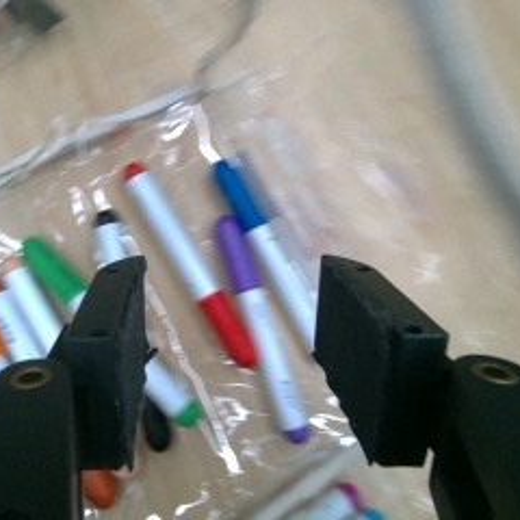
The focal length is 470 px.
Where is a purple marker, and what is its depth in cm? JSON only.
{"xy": [289, 414], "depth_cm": 25.8}
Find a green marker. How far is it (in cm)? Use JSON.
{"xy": [53, 274], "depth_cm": 25.6}
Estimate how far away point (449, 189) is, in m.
0.316
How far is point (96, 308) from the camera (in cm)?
8.3
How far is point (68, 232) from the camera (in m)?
0.275
